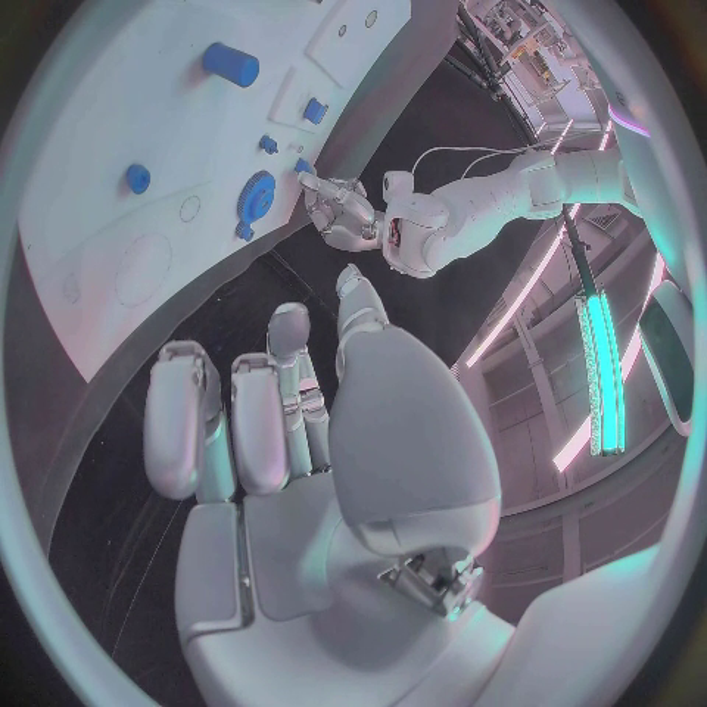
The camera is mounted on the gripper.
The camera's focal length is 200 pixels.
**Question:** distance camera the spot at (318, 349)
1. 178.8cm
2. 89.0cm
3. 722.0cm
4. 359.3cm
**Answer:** 2.

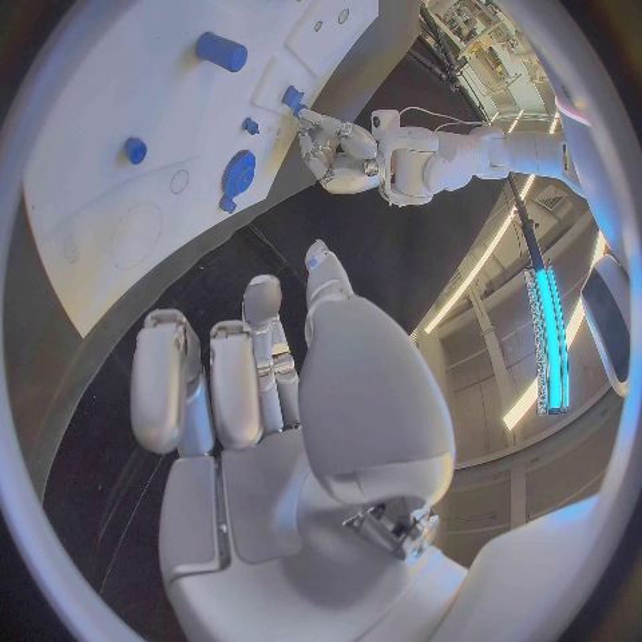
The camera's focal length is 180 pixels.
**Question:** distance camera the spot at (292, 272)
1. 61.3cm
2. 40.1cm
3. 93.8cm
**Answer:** 3.

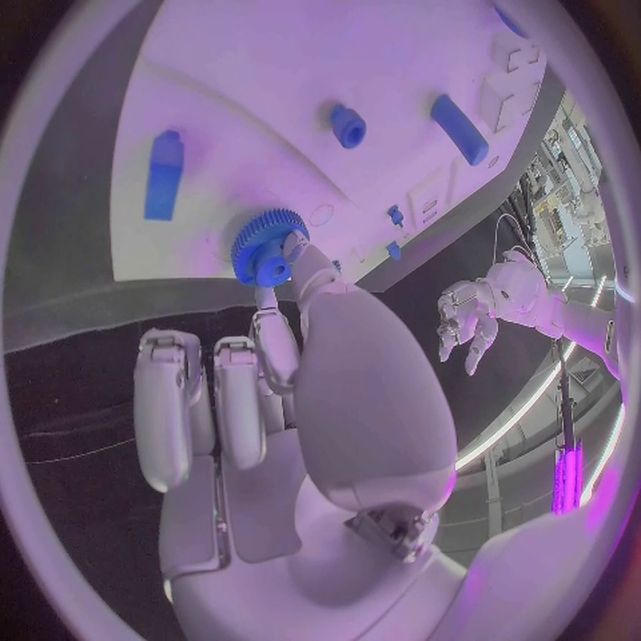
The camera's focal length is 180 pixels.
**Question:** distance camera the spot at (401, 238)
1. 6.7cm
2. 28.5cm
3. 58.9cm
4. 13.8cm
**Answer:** 2.

